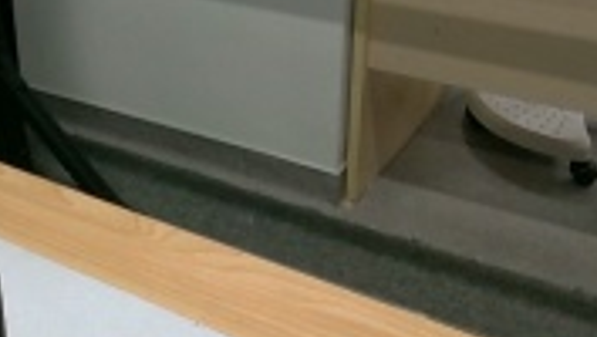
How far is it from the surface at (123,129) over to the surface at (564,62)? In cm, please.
108.9 cm
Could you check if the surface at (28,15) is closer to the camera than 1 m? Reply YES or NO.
NO
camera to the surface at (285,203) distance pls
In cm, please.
170.6 cm
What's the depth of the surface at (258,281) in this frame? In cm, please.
50.2 cm
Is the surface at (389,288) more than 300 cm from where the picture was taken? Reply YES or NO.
NO
